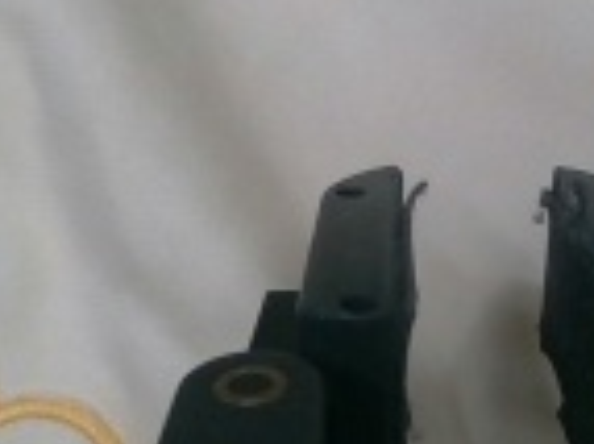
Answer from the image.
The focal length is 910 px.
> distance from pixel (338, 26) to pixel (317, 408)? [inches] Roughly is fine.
roughly 5 in
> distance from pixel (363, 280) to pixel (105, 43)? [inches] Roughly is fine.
roughly 4 in
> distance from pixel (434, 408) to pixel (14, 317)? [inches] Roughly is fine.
roughly 3 in
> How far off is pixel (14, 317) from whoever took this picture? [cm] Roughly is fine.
Close to 16 cm.
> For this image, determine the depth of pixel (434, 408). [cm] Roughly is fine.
It's about 12 cm away.
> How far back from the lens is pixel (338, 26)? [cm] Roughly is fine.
Estimated at 17 cm.
